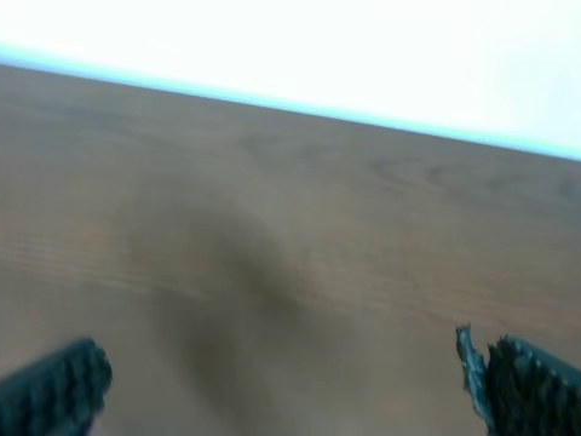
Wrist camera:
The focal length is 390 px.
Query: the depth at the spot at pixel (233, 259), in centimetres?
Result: 44 cm.
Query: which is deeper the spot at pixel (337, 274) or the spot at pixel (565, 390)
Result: The spot at pixel (337, 274).
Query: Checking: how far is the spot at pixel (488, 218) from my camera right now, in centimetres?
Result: 55 cm.
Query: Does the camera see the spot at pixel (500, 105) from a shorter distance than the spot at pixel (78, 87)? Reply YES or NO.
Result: NO.
